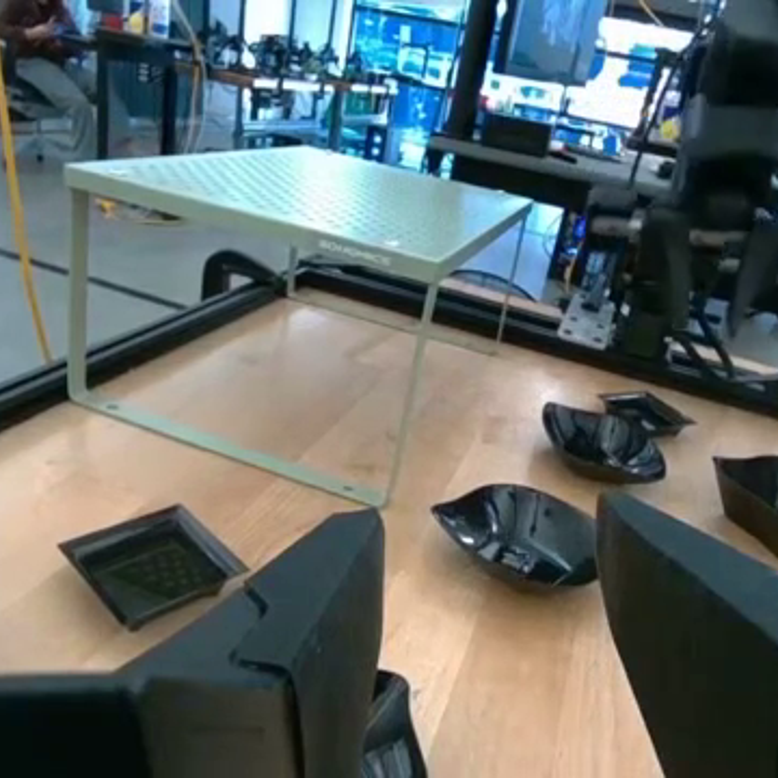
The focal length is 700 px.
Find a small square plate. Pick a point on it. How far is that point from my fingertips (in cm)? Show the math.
Where the fingertips would meet: at (483, 518), depth ≈ 11.0 cm
Small square plate: at (156, 562), depth ≈ 32.6 cm
Ahead = object depth − fingertip depth = 32.6 − 11.0 = 21.6 cm
Right of the fingertips ≈ -13.2 cm
Down from the fingertips ≈ 5.9 cm
Distance = √(ahead² + right² + down²) = √(21.6² + (-13.2)² + 5.9²) = 26.0 cm
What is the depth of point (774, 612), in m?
0.07
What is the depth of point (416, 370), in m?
0.39
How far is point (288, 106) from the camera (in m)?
4.76
